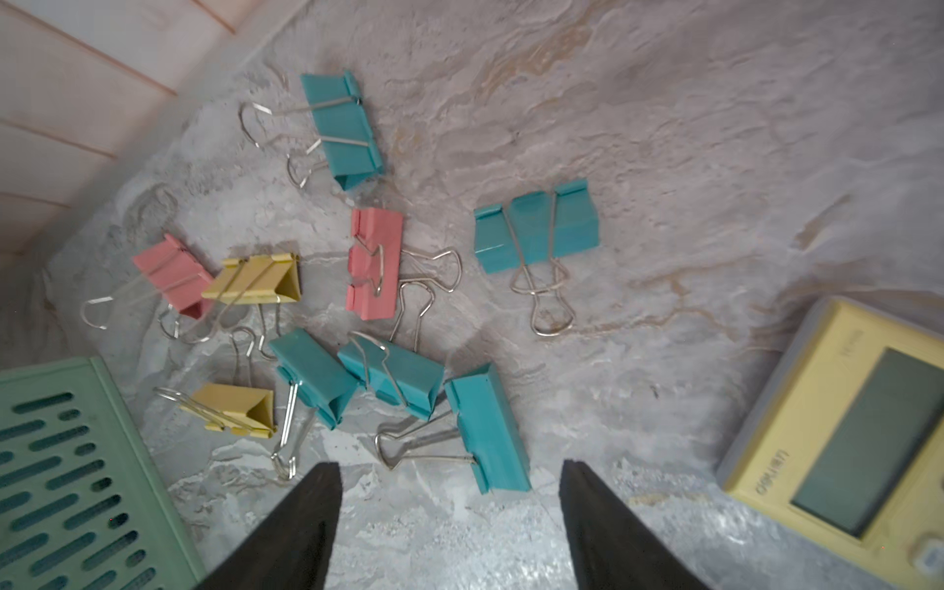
### hey, could you tell me where the yellow calculator is compared to the gripper's fingertips? i'd like x, y, z in inches, with the camera's axes being x right, y down, z forward.
(5.4, -0.1, 0.9)

### Could you work out the 3D offset from the gripper's fingertips to the teal clip? Three numbers please, in inches, along the camera axes: x right, y down, z forward.
(0.6, 0.3, 2.2)

